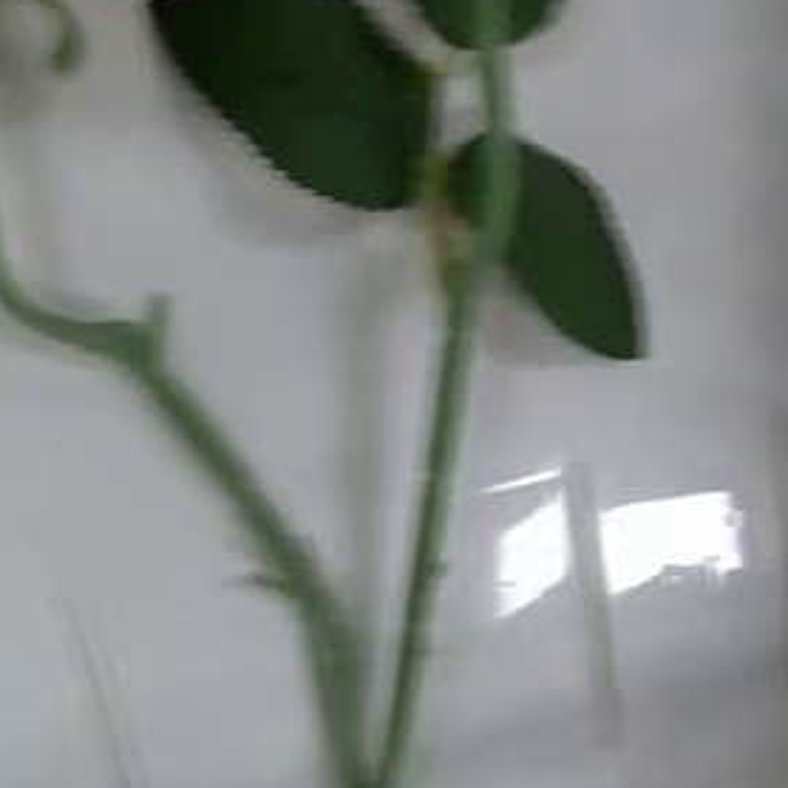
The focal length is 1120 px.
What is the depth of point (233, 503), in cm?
22.8
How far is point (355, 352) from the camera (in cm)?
22.4
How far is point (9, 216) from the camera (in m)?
0.206
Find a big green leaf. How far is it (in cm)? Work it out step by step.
Location: (318, 89)
Endpoints: (247, 136), (368, 15)
Size in the image = sqrt((368 - 247)**2 + (136 - 15)**2) = 171 px
True size ~ 3.0 cm
Distance = focal length * true size / size in the image = 1120 * 3.0 / 171 = 19.6 cm
